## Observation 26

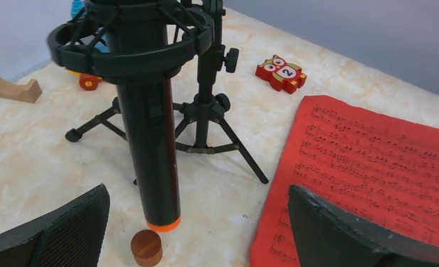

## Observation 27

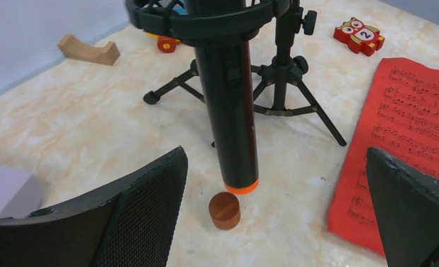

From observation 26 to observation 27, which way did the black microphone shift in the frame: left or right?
right
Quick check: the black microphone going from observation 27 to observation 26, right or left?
left
